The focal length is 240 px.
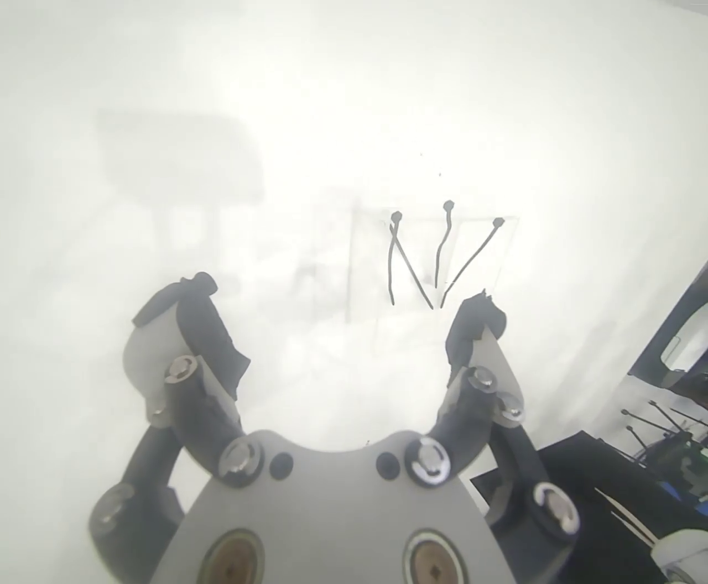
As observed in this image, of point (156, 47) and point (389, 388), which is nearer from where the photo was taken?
point (156, 47)

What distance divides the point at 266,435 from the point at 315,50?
16.7cm

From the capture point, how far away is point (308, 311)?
7.34 inches

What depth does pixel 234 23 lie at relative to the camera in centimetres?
11.0

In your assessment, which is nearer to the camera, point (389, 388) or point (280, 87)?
point (280, 87)

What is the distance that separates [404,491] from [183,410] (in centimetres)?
6.0

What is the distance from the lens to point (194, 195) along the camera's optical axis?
13.3 centimetres

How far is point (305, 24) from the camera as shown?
0.117 m

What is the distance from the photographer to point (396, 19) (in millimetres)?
127

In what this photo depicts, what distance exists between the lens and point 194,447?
6.5cm

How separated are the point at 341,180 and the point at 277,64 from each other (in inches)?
2.43

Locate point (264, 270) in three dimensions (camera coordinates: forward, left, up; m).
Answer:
(0.163, 0.050, 0.013)

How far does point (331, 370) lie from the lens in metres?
0.220

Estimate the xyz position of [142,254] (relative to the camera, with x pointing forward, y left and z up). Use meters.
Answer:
(0.138, 0.110, 0.020)

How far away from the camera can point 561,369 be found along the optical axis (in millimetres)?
363

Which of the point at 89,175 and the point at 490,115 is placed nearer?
the point at 89,175

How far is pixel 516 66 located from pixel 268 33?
0.151 metres
